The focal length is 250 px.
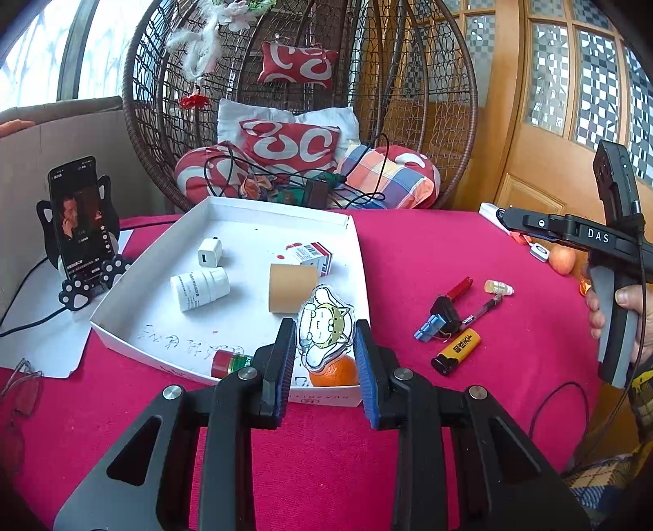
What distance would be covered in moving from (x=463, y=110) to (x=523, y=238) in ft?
1.462

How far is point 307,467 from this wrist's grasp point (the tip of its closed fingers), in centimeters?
10.8

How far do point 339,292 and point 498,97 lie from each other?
0.848 meters

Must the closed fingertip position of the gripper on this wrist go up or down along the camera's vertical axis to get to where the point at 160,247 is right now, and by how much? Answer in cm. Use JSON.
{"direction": "up", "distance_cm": 6.0}

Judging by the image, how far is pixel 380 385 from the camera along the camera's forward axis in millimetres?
73

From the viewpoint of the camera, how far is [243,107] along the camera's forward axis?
30.37 inches

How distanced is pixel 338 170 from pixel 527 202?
0.647m

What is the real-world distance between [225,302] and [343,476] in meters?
0.204

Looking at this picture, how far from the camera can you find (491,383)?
0.208m

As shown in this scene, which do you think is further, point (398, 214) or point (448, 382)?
point (398, 214)

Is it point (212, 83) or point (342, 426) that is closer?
point (342, 426)

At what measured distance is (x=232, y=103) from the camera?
73.9 cm

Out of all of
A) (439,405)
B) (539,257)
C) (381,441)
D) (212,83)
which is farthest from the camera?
(212,83)

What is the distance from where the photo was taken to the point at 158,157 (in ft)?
1.411

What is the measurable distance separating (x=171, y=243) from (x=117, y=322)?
0.459 ft

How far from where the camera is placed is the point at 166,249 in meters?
0.283

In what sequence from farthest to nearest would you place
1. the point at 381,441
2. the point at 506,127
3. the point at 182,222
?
1. the point at 506,127
2. the point at 182,222
3. the point at 381,441

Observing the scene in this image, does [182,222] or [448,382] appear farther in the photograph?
[182,222]

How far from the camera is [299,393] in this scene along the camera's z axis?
0.525 feet

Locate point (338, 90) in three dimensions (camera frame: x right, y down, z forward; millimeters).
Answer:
(68, -768, 890)

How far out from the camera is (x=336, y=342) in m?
0.111

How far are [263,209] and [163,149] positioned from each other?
0.360 m

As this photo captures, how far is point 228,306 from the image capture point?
25.3 centimetres

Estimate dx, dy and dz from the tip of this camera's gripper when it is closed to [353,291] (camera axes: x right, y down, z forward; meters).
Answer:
(0.037, -0.007, 0.171)

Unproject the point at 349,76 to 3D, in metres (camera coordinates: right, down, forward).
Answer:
(0.117, -0.837, 0.862)

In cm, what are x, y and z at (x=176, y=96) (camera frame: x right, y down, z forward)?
(-42.9, -50.0, 51.2)

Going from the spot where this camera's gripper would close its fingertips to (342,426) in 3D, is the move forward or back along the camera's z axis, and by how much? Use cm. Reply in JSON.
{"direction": "forward", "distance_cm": 3.9}
